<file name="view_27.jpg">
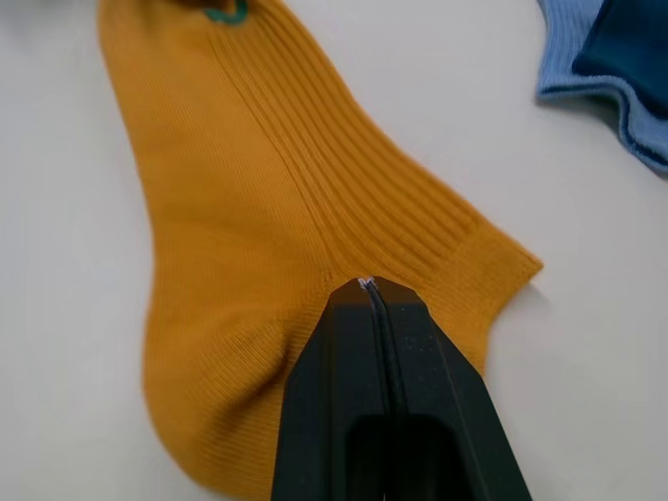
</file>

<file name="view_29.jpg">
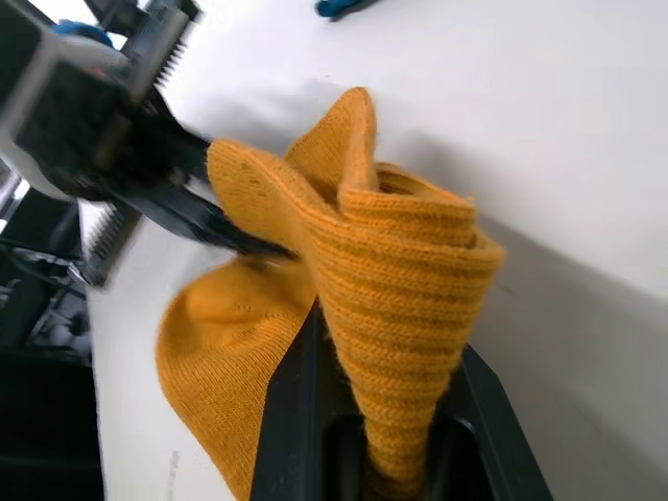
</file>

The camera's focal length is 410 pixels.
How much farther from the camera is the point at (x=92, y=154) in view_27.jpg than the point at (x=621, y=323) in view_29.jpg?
4.5 cm
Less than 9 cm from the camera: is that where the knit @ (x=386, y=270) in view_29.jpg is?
yes
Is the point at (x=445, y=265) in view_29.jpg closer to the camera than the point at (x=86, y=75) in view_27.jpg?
yes
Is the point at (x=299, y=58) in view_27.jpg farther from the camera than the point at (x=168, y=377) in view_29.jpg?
yes
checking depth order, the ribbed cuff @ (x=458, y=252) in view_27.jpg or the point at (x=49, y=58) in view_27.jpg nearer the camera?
the ribbed cuff @ (x=458, y=252) in view_27.jpg
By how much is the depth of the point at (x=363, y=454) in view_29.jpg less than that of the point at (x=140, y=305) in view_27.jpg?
4.1 cm
